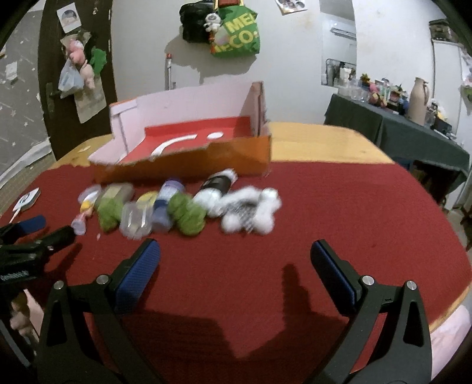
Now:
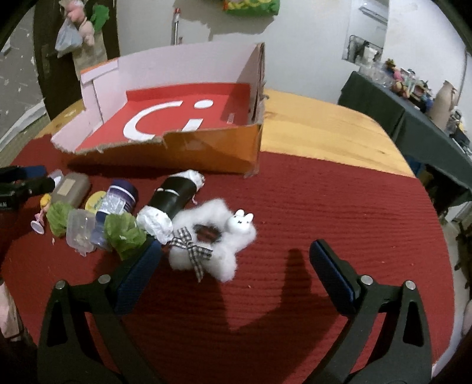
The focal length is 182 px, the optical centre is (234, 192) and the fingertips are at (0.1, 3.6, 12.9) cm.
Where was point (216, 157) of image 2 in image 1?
[241, 162]
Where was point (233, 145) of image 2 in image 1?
[253, 150]
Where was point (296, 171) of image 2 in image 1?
[299, 170]
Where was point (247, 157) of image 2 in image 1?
[263, 159]
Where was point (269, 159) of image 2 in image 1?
[276, 165]
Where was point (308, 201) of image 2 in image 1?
[313, 189]
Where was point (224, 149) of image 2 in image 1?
[247, 153]
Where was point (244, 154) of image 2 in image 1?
[261, 157]
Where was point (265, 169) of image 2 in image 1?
[276, 171]
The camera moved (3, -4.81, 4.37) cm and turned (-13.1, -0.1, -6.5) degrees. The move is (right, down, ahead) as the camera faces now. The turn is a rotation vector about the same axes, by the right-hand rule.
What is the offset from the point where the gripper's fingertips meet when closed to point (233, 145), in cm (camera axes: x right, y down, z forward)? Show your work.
Same point in image 1: (253, 150)
Lens distortion: small
With the camera's turn undone = (253, 150) rotated by (13.1, 0.1, 6.5) degrees = (262, 106)
Disparity in y = 106 - 145 = -39 px
Pixels from centre = 106 - 192 = -86 px
Depth = (focal length × move down - pixels from centre × move ahead) / disparity = (182 × (-4.81) - (-86) × 4.37) / (-39) = (-875.42 - (-375.82)) / (-39) = -499.6 / (-39) = 12.8 cm
Right of the camera = (x - centre x) × depth / focal length = (233 - 234) × 12.8 / 182 = -0.1 cm
Down from the camera = (y - centre y) × depth / focal length = (145 - 192) × 12.8 / 182 = -3.3 cm
Offset = (right, down, depth) - fingertips = (-0.1, -3.3, 12.8) - (0.1, 3.6, 12.9) = (-0.2, -6.9, -0.1) cm
Is that point where the fingertips would close? no
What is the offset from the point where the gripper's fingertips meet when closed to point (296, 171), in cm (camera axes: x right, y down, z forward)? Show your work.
Same point in image 1: (299, 170)
Lens distortion: small
With the camera's turn undone = (299, 170) rotated by (13.1, 0.1, 6.5) degrees = (307, 134)
Disparity in y = 134 - 171 = -37 px
Pixels from centre = 134 - 192 = -58 px
Depth = (focal length × move down - pixels from centre × move ahead) / disparity = (182 × (-4.81) - (-58) × 4.37) / (-37) = (-875.42 - (-253.46)) / (-37) = -621.96 / (-37) = 16.8 cm
Right of the camera ≈ 6.0 cm
Down from the camera ≈ -2.1 cm
Offset = (right, down, depth) - fingertips = (6.0, -2.1, 16.8) - (0.1, 3.6, 12.9) = (5.9, -5.7, 3.9) cm
Is that point where the fingertips would close? no
